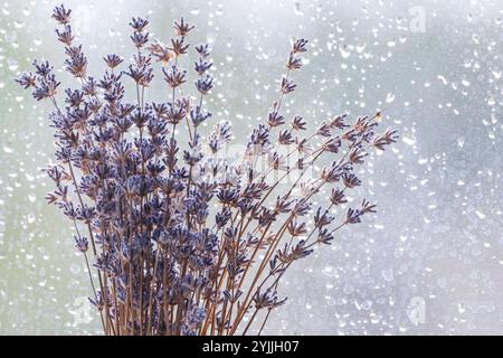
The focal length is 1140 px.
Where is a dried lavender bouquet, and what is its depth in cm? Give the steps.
Pixel: (188, 190)
Endpoints: (17, 79), (309, 254)
Size in pixels = √((309 - 17)² + (254 - 79)²) = 340 px
Physical size ≈ 20.0 cm
Depth = focal length × physical size / size in pixels = 1140 × 20.0 / 340 = 67.1 cm
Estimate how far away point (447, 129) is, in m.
0.886
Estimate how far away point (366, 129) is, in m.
0.689
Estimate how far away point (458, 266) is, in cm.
87.8
